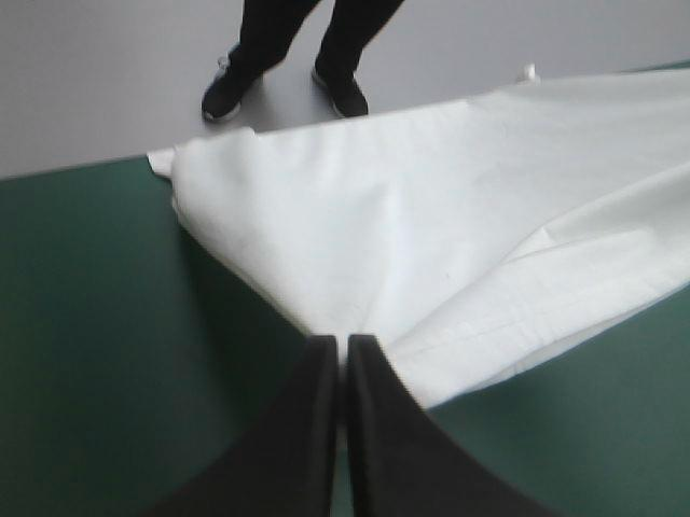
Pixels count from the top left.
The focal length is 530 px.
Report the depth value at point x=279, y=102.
Seen from the camera, point x=279, y=102 lies at a depth of 160.0 cm.
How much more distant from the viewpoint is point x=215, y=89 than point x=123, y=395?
Point x=215, y=89 is farther from the camera than point x=123, y=395 by 106.3 cm.
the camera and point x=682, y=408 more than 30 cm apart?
Yes
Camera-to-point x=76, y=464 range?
In camera coordinates, point x=76, y=464 has a depth of 40.2 cm.
